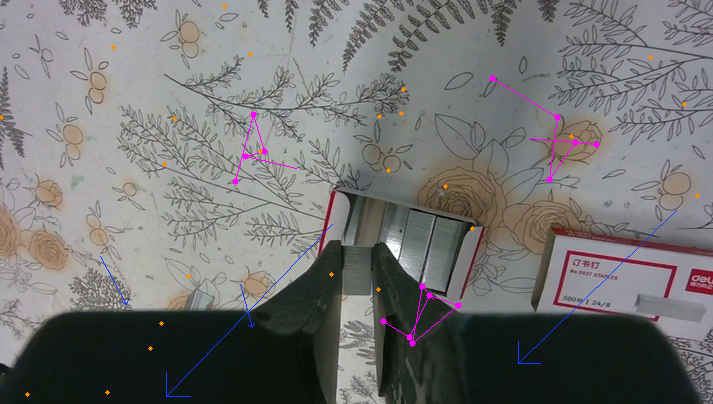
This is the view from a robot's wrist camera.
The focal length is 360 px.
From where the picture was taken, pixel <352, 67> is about 0.162 m away.
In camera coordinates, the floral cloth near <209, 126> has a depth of 0.184 m.
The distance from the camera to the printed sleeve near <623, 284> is 0.154 m.
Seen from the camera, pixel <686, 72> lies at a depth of 0.139 m.
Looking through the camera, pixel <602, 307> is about 0.158 m away.
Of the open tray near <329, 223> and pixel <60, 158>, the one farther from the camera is pixel <60, 158>.
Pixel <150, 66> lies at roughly 0.181 m from the camera.
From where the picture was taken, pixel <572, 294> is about 0.159 m away.
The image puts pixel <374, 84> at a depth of 0.162 m.
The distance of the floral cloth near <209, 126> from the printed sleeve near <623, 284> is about 0.205 m.
